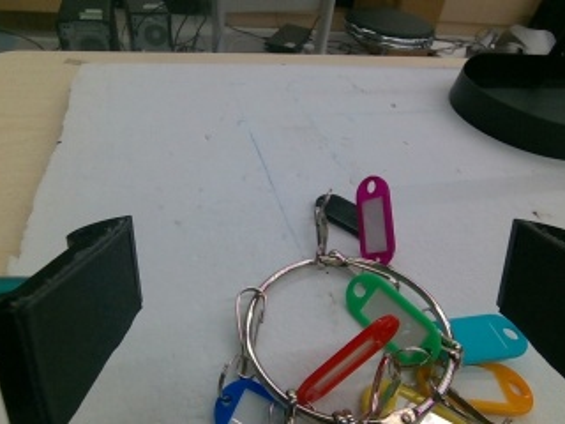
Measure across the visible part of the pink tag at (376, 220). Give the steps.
True span ≈ 1.7 cm
Edge pixels: (359, 222), (391, 219)
Apparent span = √((391 − 359)² + (222 − 219)²) = 32 px
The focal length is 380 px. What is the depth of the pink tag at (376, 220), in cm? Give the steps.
Distance from the camera = focal length × true span / apparent span = 380 × 1.7 / 32 = 20.2 cm
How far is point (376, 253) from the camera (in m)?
0.198
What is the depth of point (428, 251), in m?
0.216
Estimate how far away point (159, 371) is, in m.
0.149
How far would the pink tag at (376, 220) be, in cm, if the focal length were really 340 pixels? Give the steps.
Distance from the camera = focal length × true span / apparent span = 340 × 1.7 / 32 = 18.1 cm
